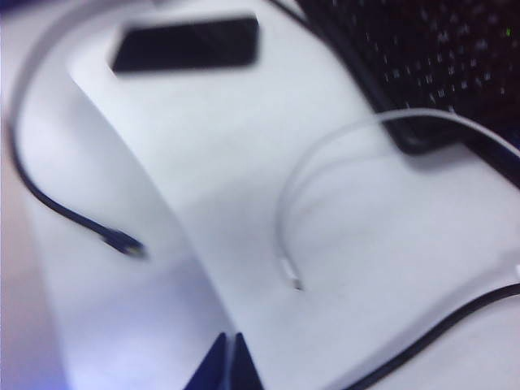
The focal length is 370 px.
Given the fingertips' 800 millimeters straight-line range, does the black keyboard at column 447, row 54 lie in range? Return a boolean. true
Is the dark phone within reach for the gripper fingertips if they can only go 690 millimeters in a straight line? Return a boolean. true
